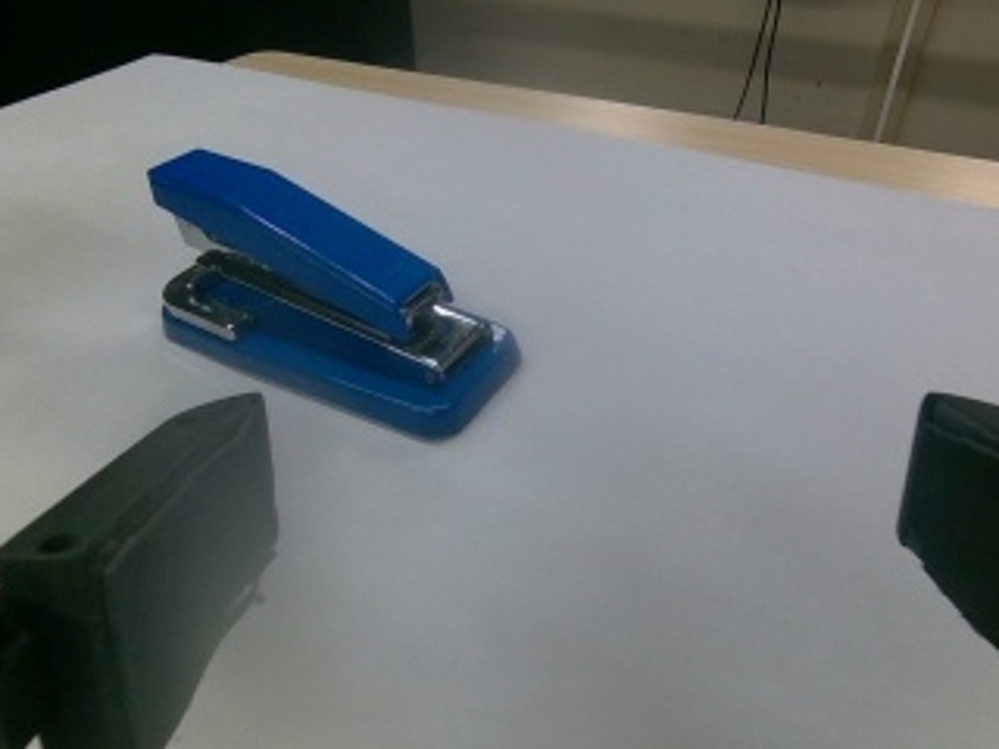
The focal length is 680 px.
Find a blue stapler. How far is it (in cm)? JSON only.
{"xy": [307, 301], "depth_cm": 22.2}
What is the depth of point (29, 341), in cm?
25.5
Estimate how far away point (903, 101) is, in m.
1.230
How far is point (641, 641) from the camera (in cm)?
15.3
